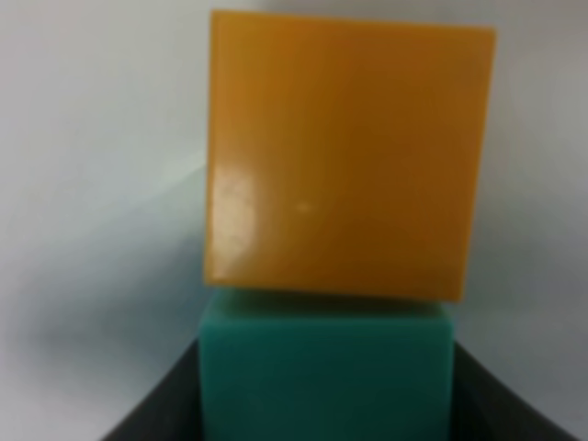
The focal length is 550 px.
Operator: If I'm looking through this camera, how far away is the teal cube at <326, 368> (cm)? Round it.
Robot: Looks like 9 centimeters.
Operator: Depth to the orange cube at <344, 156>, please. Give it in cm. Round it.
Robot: I'd say 8 centimeters.
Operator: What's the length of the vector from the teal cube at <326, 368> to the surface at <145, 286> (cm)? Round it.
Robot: It's about 5 centimeters.
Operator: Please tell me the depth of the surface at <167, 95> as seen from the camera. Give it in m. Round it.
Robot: That's 0.12 meters.
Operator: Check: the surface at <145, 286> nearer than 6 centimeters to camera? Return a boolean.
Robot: False
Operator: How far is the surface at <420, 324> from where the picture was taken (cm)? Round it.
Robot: The surface at <420, 324> sits about 9 centimeters away.
